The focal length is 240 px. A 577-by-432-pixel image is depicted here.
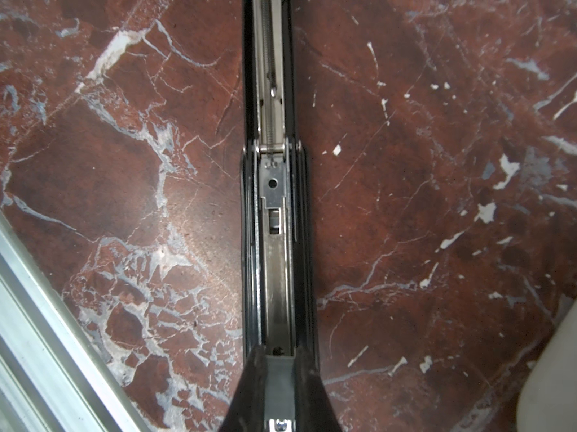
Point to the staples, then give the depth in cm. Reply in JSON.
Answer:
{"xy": [279, 377], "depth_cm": 8.3}

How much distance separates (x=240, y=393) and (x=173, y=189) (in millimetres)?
108

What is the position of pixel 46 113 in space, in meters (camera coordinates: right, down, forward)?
(-0.147, -0.058, 0.141)

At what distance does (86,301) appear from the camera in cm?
14.0

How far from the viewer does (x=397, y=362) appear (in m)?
0.134

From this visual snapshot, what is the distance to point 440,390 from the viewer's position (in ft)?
0.439

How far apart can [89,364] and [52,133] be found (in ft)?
0.435

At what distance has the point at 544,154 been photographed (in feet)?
0.434

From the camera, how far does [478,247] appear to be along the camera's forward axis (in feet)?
0.437

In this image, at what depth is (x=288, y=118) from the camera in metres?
0.125

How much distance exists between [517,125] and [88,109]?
0.238 meters

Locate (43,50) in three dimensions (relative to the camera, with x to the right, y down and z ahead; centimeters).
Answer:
(-14.9, -9.4, 14.1)

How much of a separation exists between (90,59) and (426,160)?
20.0 cm

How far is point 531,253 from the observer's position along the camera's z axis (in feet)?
0.434

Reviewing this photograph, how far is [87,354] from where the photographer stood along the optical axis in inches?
5.50
